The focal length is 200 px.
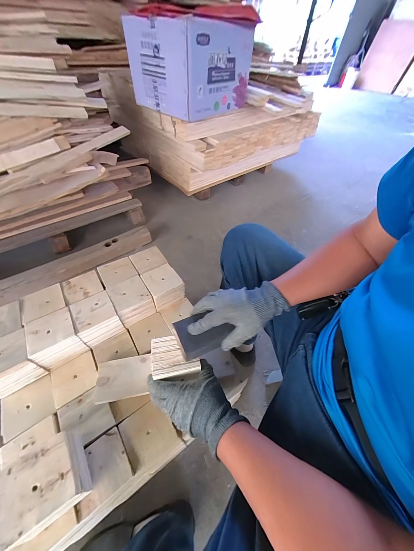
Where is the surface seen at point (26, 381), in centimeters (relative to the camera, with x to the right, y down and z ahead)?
(-39.7, 23.4, 44.9)

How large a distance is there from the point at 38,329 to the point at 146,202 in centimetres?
118.0

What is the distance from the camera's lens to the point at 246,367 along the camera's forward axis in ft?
2.511

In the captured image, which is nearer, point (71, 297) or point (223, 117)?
point (71, 297)

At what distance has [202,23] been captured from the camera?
2.649 ft

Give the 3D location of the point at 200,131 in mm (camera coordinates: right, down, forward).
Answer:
(-34, -749, 1063)

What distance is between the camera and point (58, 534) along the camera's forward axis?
0.320 metres

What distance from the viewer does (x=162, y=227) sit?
1343 mm

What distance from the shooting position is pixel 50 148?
85.8 cm

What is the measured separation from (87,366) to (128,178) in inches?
42.71

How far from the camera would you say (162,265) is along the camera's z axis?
0.604 metres

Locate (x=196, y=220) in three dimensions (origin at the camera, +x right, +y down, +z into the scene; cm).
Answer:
(-7.7, -38.8, 143.6)

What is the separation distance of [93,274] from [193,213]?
1043 millimetres

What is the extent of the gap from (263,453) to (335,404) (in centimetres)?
11.3

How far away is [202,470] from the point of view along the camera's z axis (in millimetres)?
599

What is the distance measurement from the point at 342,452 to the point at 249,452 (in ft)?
0.373

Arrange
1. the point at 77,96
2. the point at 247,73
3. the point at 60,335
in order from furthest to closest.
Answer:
the point at 247,73, the point at 77,96, the point at 60,335

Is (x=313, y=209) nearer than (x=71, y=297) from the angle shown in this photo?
No

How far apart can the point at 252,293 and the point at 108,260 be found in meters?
0.954

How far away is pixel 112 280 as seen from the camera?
1.858ft

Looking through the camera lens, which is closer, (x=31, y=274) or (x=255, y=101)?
(x=31, y=274)

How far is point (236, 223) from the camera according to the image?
146.2cm

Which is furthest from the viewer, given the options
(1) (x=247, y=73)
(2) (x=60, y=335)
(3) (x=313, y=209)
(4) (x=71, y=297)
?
(3) (x=313, y=209)
